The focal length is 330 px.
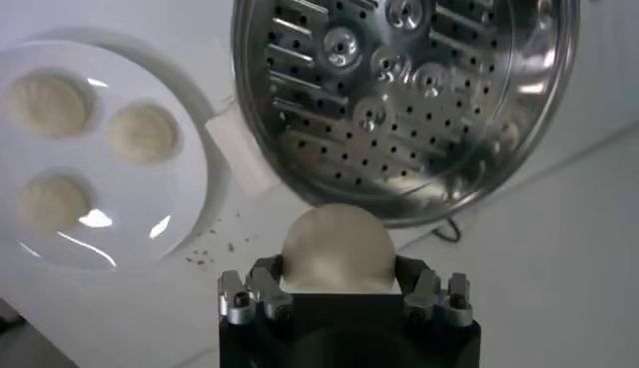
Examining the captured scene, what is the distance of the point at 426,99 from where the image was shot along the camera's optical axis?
1.131 feet

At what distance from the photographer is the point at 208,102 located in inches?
17.83

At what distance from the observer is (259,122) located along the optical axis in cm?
31.2

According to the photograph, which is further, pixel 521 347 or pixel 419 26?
pixel 521 347

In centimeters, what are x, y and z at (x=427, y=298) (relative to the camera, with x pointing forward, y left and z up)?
(15.5, -5.0, -5.4)

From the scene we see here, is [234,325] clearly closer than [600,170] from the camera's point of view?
Yes

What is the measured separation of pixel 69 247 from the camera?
0.490m

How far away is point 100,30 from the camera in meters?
0.407

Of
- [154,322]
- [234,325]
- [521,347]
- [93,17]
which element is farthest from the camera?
[521,347]

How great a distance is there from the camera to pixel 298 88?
1.074 ft

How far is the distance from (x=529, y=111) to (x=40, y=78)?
0.571 meters

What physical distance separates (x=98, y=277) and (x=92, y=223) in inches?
3.88

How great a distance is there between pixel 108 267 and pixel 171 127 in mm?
257

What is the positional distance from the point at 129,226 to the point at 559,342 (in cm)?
89.4

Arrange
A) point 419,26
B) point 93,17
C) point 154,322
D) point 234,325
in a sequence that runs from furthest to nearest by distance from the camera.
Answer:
point 154,322 → point 93,17 → point 419,26 → point 234,325

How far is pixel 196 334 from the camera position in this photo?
57.2cm

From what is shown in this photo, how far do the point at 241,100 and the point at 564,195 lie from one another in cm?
58.9

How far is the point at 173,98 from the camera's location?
0.423 metres

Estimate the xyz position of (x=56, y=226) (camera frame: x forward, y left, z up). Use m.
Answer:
(0.474, 0.391, -0.060)

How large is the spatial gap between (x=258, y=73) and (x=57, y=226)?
40.1 centimetres

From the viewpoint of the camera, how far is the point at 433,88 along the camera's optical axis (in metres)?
0.342

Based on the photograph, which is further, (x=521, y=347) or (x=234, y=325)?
(x=521, y=347)

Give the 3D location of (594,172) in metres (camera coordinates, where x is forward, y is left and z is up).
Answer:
(0.575, -0.482, 0.023)
